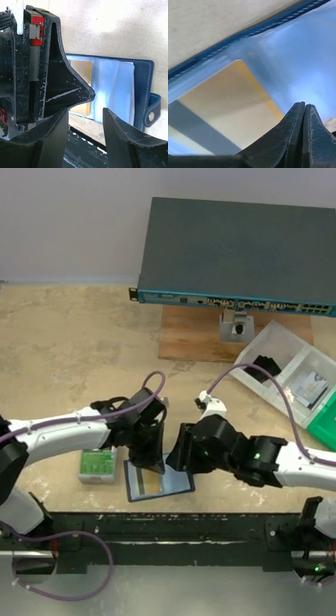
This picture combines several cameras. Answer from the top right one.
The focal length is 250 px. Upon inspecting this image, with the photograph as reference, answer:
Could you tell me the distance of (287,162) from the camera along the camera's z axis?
7.0 centimetres

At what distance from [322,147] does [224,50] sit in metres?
0.074

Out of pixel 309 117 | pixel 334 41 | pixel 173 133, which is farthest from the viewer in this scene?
pixel 173 133

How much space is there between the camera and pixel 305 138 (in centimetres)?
9.1

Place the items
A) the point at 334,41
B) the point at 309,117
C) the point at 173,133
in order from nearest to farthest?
the point at 309,117 < the point at 334,41 < the point at 173,133

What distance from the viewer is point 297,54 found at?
143mm

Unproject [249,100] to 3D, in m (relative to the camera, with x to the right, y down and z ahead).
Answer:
(-0.001, 0.010, 0.159)

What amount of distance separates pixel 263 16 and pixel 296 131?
0.207 ft

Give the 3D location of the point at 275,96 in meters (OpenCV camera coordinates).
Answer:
(0.015, 0.008, 0.160)

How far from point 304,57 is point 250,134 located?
0.072 meters

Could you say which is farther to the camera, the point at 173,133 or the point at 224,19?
the point at 173,133

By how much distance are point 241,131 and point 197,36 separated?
77mm

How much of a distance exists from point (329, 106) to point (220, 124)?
0.247 feet

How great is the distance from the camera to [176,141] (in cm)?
16.6

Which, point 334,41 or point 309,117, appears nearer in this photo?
point 309,117

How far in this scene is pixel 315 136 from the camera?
91mm

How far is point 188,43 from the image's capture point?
13.1 cm

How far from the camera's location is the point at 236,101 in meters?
0.158

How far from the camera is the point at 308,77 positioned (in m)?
0.157

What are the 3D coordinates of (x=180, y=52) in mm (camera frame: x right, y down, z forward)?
(-33, -16, 133)

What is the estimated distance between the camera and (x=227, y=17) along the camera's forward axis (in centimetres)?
12.6

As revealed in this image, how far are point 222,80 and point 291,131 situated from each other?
5.8 cm
